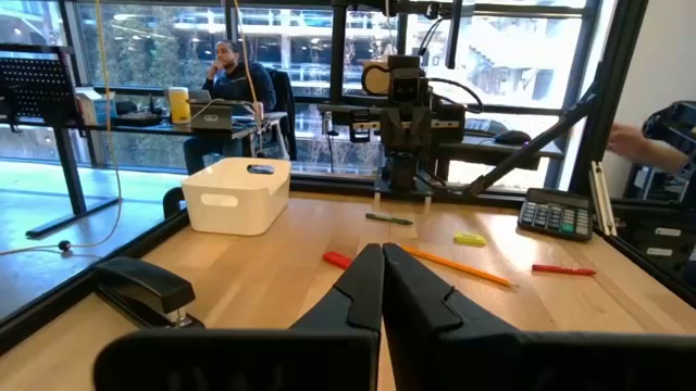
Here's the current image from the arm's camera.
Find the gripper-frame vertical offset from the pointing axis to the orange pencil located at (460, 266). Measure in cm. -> 20.0 centimeters down
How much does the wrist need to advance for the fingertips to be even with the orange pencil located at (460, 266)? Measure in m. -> about 0.332 meters
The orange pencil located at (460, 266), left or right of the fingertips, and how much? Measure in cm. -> 14.1 centimeters to the right
